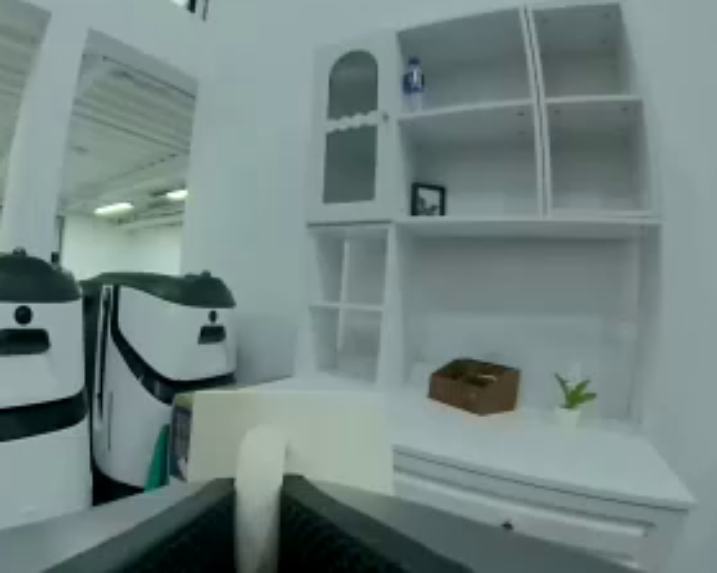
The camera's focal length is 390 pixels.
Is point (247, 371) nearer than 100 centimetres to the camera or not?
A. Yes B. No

B.

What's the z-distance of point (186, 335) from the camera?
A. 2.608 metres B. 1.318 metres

B.

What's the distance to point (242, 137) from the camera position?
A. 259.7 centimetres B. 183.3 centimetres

B.

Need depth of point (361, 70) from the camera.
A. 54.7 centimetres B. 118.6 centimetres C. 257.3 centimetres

B.

